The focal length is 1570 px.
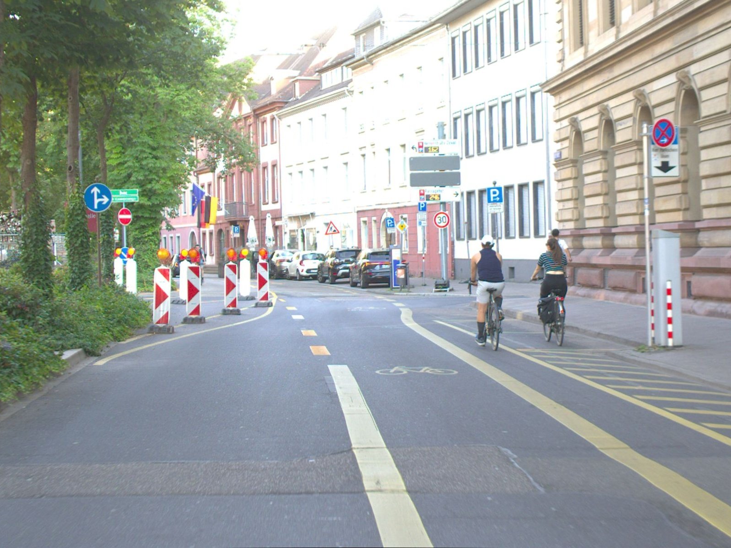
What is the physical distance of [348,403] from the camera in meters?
14.9

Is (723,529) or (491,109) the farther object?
(491,109)

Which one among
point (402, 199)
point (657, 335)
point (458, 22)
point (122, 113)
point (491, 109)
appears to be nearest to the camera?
point (657, 335)

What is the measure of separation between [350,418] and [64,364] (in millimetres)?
5401

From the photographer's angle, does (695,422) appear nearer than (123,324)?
Yes

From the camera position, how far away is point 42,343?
17.6m

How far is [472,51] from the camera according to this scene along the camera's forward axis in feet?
222

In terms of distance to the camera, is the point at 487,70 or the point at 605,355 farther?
the point at 487,70

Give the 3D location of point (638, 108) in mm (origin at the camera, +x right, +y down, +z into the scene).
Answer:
(6044, -3640, 34669)

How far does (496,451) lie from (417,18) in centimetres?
6970

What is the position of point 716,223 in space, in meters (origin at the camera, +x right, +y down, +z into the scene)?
(6.42, -0.92, 28.71)

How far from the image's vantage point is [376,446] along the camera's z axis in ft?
38.5

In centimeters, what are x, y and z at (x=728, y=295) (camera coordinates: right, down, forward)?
(645, 38, 2792)

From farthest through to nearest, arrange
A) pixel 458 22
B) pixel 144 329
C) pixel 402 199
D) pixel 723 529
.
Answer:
1. pixel 402 199
2. pixel 458 22
3. pixel 144 329
4. pixel 723 529

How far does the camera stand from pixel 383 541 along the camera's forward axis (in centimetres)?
815

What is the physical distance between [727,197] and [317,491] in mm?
19787

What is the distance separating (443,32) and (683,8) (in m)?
40.8

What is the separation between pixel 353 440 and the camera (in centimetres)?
1204

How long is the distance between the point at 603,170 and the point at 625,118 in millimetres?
2094

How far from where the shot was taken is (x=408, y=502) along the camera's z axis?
30.1ft

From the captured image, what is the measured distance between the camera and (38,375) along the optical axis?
16152 millimetres

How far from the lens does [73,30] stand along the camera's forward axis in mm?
23246

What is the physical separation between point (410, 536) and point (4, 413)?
6531mm
